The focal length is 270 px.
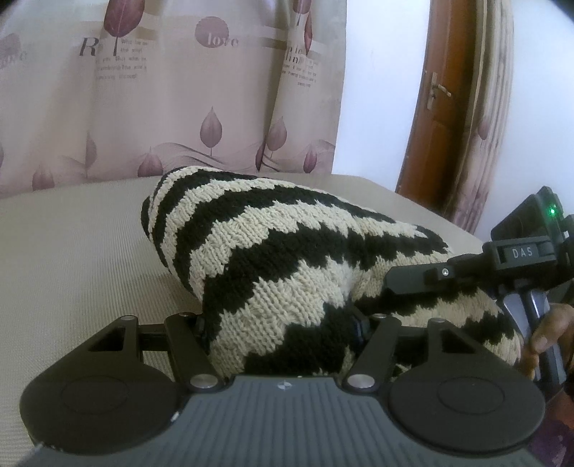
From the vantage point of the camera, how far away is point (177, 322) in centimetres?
9.3

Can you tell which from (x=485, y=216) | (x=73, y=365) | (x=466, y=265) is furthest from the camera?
(x=485, y=216)

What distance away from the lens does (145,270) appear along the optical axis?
10.27 inches

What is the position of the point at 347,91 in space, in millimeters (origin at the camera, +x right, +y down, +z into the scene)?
(197, -448, 712)

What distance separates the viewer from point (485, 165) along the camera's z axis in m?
1.154

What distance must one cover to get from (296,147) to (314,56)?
0.261 meters

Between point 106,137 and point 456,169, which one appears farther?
point 456,169

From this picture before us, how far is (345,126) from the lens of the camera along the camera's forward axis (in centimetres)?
77.9

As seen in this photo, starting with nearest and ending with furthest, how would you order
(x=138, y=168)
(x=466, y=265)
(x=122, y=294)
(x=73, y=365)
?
(x=73, y=365) → (x=466, y=265) → (x=122, y=294) → (x=138, y=168)

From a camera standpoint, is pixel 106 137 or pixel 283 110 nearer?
pixel 106 137

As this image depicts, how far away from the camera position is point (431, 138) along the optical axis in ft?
3.497

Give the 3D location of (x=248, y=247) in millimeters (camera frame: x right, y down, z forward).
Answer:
(-13, 4, 100)

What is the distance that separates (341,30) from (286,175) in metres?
0.464

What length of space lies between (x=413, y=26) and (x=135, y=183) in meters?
1.095

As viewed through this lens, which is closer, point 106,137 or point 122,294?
point 122,294

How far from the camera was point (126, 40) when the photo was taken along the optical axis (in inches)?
12.21

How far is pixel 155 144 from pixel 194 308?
1.395 feet

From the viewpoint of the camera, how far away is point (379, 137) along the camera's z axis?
2.889 ft

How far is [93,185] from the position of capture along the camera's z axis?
441 millimetres

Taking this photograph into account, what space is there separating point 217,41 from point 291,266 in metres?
0.585

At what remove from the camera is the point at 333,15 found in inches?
20.91

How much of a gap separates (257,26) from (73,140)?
47.6cm

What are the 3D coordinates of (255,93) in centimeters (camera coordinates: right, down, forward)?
(-6.7, -34.5, 57.2)
